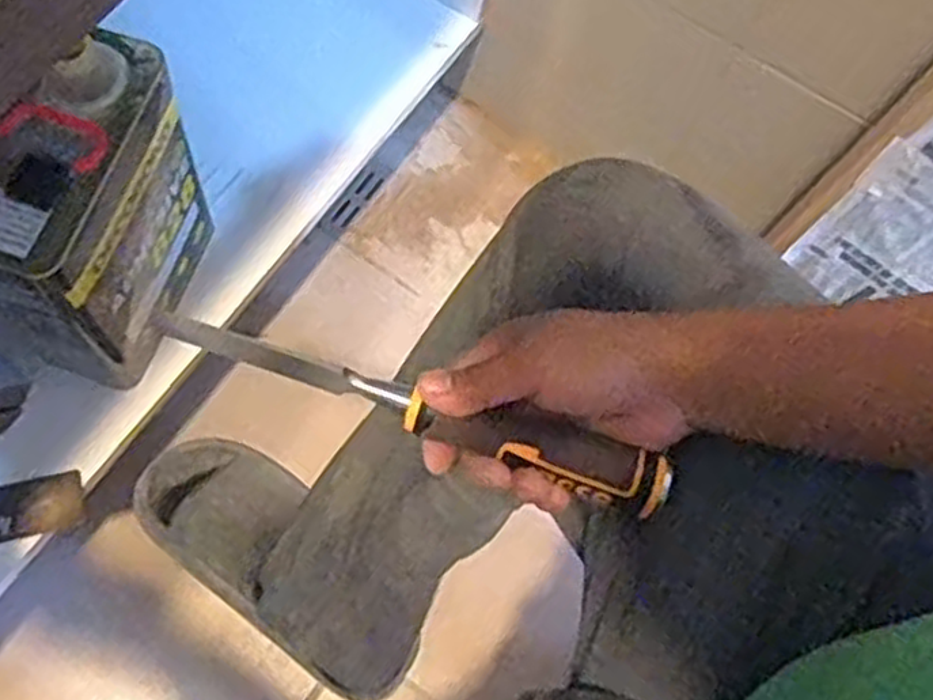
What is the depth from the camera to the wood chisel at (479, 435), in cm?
46.1
